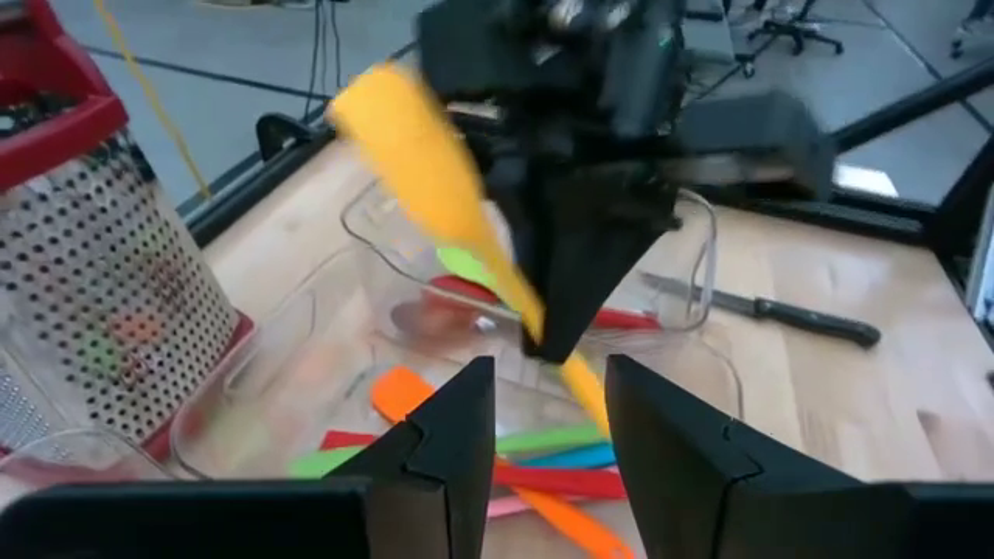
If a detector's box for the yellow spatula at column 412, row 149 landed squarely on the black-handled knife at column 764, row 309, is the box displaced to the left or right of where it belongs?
right
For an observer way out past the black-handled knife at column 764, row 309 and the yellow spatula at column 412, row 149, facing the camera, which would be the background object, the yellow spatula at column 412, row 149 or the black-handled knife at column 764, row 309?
the yellow spatula
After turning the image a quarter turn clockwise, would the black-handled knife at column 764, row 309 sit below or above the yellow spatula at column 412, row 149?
below
